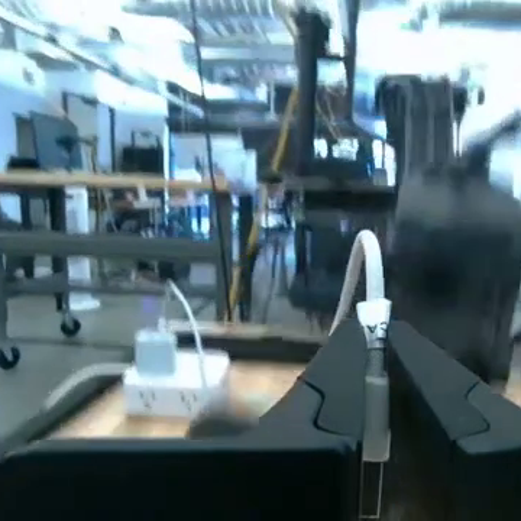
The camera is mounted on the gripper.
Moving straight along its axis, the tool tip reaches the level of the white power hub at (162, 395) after 0.323 m.
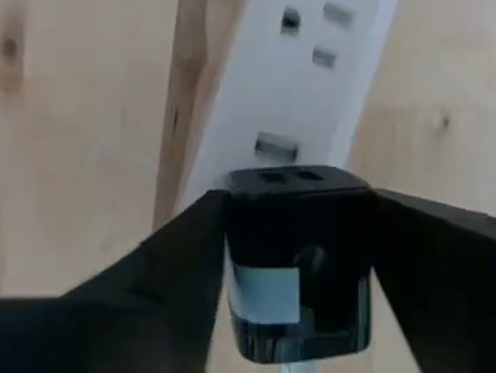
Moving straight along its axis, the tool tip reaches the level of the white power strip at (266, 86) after 0.025 m.
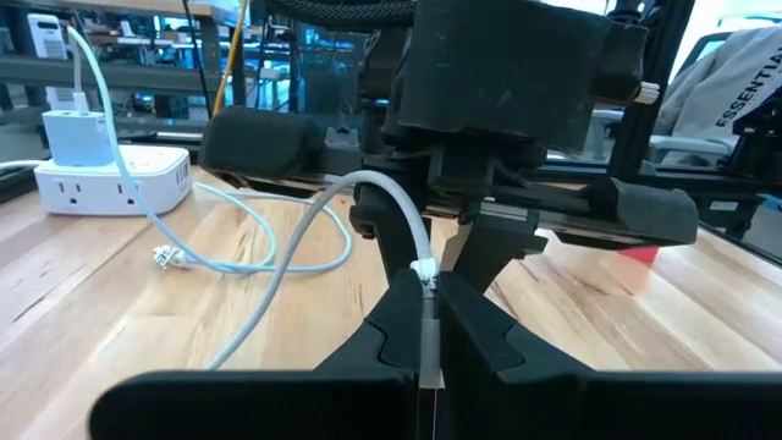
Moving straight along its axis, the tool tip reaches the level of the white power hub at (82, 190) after 0.222 m.
